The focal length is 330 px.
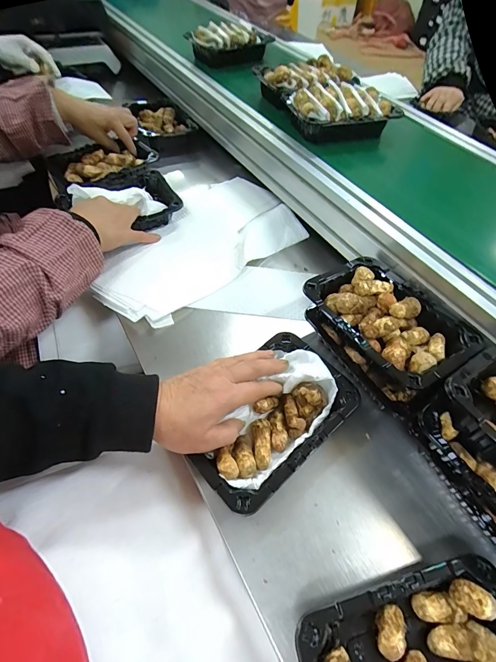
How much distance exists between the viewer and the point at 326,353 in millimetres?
463

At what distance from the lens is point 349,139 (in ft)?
1.90

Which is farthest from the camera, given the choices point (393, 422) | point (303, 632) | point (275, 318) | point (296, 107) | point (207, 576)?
point (296, 107)

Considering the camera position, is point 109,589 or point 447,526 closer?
point 109,589

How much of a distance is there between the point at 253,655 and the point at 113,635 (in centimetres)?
12.5

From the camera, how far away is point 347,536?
0.34 metres

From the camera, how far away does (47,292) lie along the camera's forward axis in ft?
1.30

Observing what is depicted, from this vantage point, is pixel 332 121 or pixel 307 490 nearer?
pixel 307 490

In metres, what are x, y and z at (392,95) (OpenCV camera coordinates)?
(0.467, -0.763, 1.083)

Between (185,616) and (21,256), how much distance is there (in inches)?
16.03

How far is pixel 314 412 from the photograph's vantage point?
374mm

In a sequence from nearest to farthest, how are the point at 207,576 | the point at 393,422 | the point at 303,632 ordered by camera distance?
the point at 303,632 → the point at 207,576 → the point at 393,422

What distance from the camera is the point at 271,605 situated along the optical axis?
0.991ft

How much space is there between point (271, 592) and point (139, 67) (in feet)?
3.52

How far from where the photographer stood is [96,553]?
1.047 feet

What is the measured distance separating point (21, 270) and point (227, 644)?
0.43 m

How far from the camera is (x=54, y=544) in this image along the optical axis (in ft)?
1.03

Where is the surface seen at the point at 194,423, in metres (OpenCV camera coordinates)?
(-0.050, 0.087, 0.314)

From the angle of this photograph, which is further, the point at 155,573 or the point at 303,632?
the point at 155,573

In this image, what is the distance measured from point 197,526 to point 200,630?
0.279 ft

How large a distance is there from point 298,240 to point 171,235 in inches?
8.79

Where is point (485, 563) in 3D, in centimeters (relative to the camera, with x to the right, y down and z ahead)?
(20.9, 20.5, 29.5)

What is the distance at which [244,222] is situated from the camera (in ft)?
1.95
